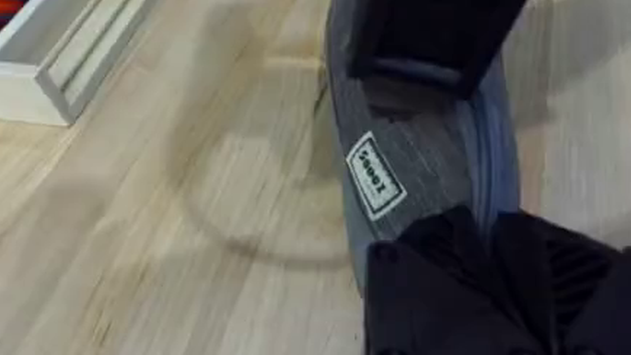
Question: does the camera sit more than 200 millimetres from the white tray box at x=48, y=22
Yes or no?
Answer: Yes.

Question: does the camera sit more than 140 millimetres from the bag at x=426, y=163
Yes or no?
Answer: Yes.

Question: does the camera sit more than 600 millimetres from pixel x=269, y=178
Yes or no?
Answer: No.

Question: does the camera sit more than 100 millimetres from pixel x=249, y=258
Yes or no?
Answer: Yes.

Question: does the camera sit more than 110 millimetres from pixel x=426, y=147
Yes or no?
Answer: Yes.

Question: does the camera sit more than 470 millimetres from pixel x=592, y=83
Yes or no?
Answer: No.

